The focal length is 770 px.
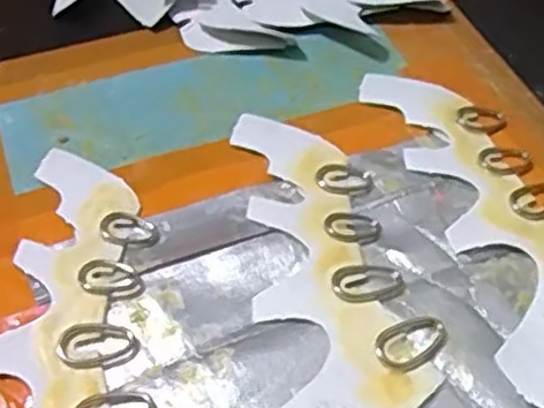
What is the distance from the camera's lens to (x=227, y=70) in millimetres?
460

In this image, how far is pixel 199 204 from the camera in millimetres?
391

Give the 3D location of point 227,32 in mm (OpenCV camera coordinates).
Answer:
(-28, -106, 476)

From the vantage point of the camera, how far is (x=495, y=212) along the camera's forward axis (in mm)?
381

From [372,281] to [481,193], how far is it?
0.265 ft

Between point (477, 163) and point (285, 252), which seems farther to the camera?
point (477, 163)

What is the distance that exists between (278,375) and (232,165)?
0.419ft

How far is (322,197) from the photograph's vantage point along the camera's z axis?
0.390m

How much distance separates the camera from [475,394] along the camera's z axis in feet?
1.049

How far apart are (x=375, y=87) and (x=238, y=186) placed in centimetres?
10.8

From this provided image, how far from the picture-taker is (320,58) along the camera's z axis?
473 mm

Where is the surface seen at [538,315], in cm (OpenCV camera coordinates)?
(11.8, 4.9, 34.2)

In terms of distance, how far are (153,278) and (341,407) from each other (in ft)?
0.351

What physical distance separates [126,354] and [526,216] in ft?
0.666

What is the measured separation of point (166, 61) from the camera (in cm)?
47.0

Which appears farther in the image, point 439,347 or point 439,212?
point 439,212

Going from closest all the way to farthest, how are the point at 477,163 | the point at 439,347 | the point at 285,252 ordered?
the point at 439,347, the point at 285,252, the point at 477,163

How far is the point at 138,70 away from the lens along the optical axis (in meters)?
0.465

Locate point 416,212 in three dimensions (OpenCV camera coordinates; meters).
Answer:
(0.073, 0.004, 0.387)

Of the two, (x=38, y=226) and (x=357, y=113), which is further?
(x=357, y=113)

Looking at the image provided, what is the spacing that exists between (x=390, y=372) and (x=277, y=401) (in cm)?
4.9

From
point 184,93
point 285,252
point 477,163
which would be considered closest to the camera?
point 285,252

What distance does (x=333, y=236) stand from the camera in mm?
371
